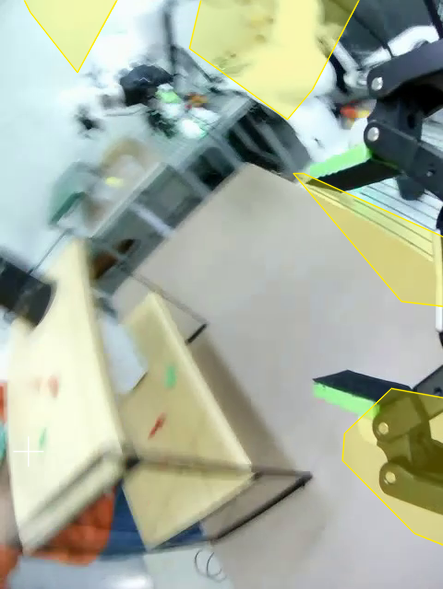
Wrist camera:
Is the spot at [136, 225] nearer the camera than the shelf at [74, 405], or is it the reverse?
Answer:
shelf at [74, 405]
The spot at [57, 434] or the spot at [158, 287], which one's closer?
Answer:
spot at [57, 434]
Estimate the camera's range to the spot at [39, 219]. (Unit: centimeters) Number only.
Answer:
349.8
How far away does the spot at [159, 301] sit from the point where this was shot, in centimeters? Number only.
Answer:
61.3
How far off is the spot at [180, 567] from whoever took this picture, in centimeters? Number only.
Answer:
118.7
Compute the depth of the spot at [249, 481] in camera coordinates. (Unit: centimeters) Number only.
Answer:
32.9
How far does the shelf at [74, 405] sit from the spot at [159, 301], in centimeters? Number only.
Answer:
36.2
